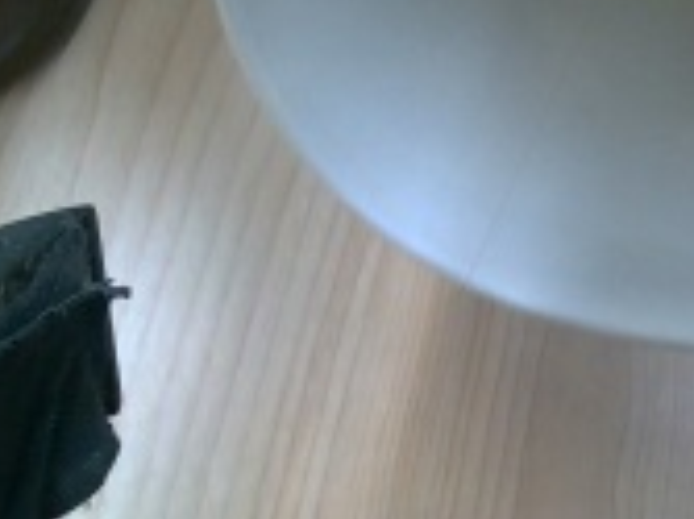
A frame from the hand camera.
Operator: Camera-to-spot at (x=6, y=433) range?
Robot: 3.1 inches
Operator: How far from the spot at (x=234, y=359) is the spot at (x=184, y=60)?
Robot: 3.0 inches
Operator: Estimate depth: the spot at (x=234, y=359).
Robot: 7.9 inches
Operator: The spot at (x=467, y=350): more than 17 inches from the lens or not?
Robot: no
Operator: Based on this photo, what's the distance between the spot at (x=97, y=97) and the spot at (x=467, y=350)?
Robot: 4.1 inches
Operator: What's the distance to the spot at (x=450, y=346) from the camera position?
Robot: 8.0 inches
